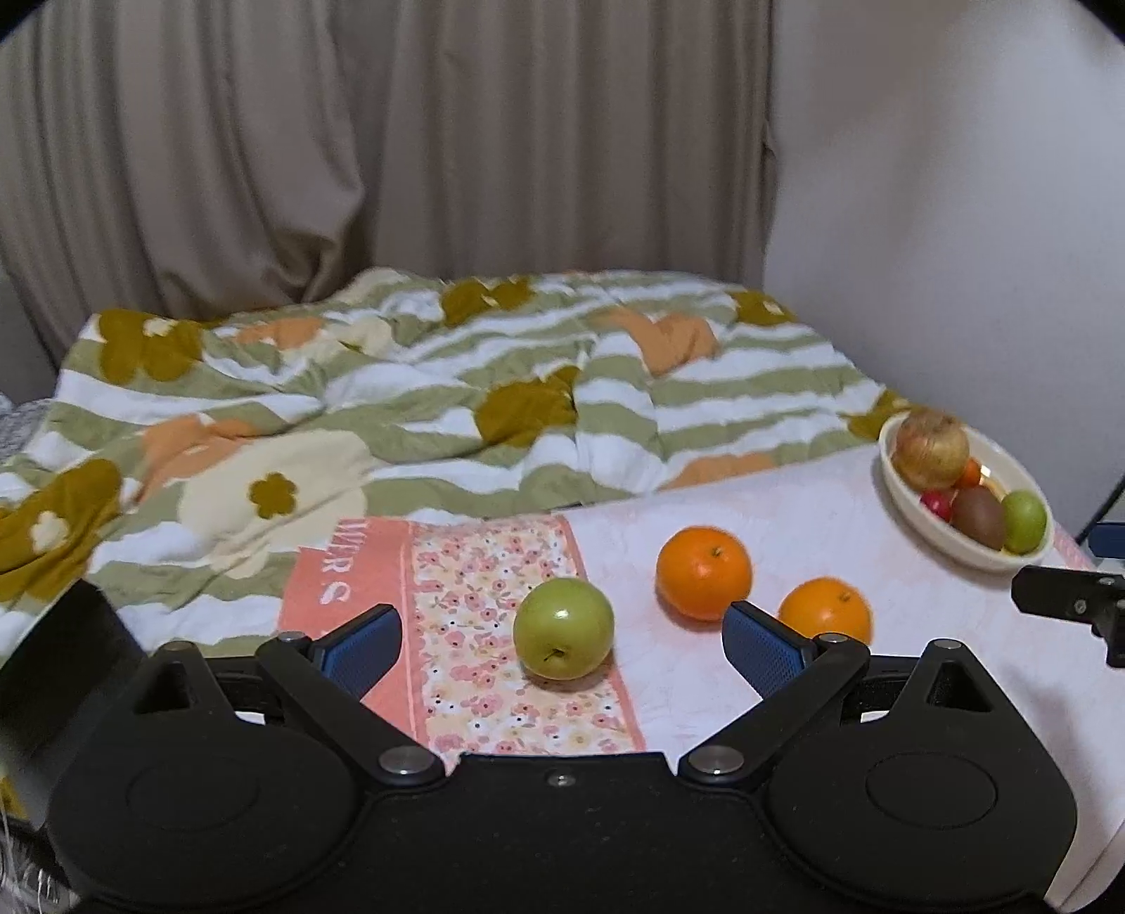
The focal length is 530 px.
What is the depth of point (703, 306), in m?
1.057
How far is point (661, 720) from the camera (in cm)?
25.6
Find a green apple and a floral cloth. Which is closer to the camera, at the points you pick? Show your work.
Green apple: pixel (563, 628), depth ≈ 25.0 cm
Floral cloth: pixel (486, 563), depth ≈ 33.5 cm
Comparison: 25.0 < 33.5
Answer: green apple
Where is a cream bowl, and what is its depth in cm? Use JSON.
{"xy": [935, 521], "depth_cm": 32.0}
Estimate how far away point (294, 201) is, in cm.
93.5
